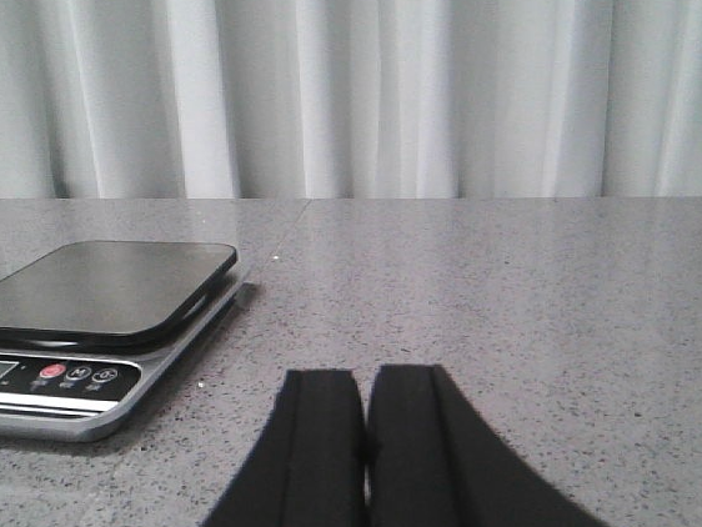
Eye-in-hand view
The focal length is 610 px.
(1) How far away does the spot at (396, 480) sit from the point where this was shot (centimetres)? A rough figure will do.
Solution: Approximately 8 centimetres.
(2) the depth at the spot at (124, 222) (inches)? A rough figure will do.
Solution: Approximately 26 inches.
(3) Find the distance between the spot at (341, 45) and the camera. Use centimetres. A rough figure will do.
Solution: Approximately 71 centimetres.
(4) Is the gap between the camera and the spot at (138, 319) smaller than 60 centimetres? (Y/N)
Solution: Y.
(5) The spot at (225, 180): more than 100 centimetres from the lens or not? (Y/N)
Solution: N.
